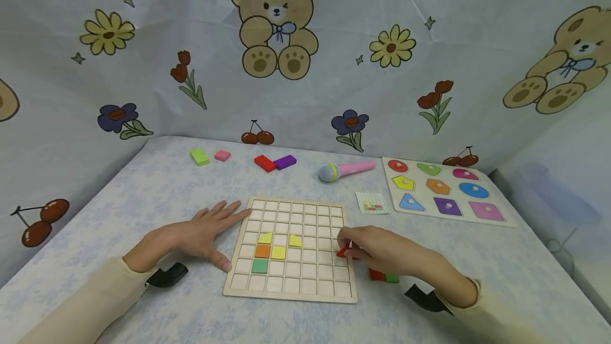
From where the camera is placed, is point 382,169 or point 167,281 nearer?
point 167,281

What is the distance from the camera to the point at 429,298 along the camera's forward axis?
1.135 ft

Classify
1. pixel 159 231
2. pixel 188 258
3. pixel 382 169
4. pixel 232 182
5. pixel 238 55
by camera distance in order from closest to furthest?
pixel 159 231 < pixel 188 258 < pixel 238 55 < pixel 232 182 < pixel 382 169

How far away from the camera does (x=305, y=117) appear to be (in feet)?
2.017

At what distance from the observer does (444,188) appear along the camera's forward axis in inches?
23.56

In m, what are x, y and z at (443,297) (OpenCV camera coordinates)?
(0.193, 0.191, 0.308)

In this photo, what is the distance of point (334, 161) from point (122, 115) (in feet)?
1.798

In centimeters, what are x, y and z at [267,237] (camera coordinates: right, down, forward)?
(-7.0, 14.6, 44.7)

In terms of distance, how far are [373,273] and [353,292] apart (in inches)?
2.14

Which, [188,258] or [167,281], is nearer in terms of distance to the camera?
[167,281]

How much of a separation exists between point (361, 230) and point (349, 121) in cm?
35.1

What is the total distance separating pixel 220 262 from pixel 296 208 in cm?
19.5

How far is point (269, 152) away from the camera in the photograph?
649 mm

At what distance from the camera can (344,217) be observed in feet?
1.645

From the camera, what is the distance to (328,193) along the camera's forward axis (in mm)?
557

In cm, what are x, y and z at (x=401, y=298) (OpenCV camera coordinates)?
(17.1, 24.3, 38.6)

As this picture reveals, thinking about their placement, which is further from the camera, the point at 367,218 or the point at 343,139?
the point at 343,139

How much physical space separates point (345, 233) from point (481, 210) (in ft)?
1.325

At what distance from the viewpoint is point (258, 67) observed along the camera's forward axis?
0.518 metres

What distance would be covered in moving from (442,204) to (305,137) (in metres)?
0.409

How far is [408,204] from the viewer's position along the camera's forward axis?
1.794 feet

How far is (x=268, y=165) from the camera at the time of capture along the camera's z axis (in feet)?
1.976

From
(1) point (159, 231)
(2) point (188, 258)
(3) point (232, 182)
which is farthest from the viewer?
(3) point (232, 182)
